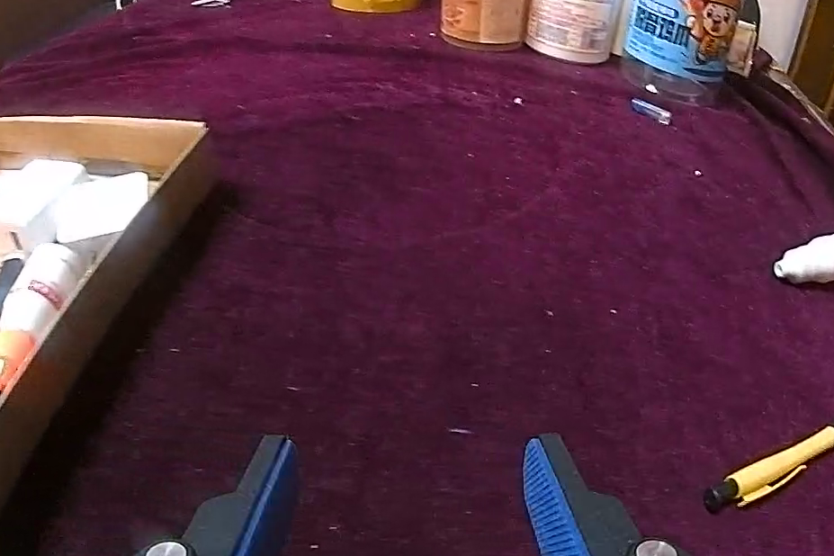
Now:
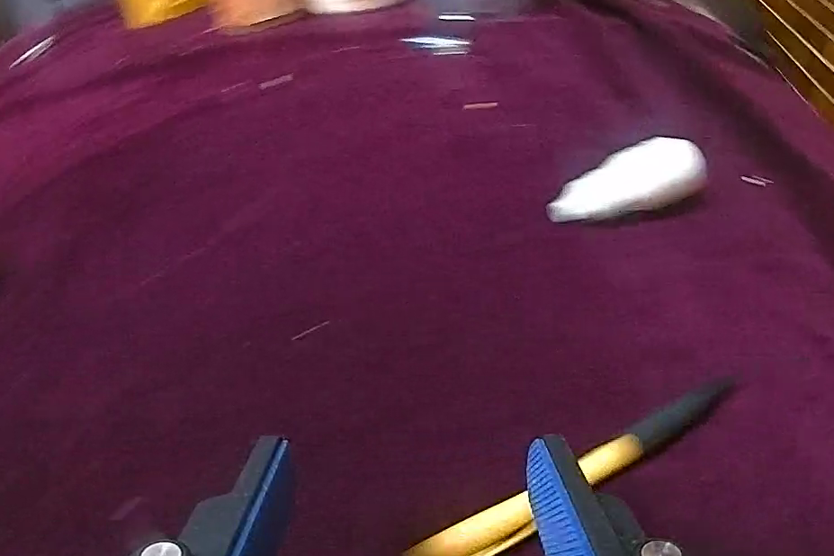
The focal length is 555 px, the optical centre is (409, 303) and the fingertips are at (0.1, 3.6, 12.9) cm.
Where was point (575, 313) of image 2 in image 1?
[785, 344]
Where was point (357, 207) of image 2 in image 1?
[621, 226]
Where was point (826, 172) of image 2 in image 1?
out of view
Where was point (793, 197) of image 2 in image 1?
out of view
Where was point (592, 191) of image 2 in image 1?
[797, 260]
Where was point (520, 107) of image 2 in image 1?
[724, 182]
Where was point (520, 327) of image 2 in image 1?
[756, 343]
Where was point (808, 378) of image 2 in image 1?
out of view
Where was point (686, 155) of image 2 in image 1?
out of view
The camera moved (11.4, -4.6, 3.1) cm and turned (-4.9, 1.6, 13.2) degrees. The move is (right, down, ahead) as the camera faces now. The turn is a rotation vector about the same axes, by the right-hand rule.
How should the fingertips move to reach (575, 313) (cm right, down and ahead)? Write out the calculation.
In image 1: (785, 344)
Lens distortion: too large to triangulate
Depth ≈ 20.0 cm
Right of the camera ≈ 6.2 cm
Down from the camera ≈ 0.4 cm
From the fingertips = (right, down, depth) - fingertips = (6.2, 0.4, 20.0) - (0.1, 3.6, 12.9) = (6.1, -3.2, 7.1) cm
Between the fingers? no
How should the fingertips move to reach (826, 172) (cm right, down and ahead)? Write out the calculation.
In image 1: out of view, so can't triangulate
Depth ≈ 20.9 cm
Right of the camera ≈ 20.4 cm
Down from the camera ≈ -6.4 cm
From the fingertips = (right, down, depth) - fingertips = (20.4, -6.4, 20.9) - (0.1, 3.6, 12.9) = (20.3, -10.0, 8.0) cm
Between the fingers? no
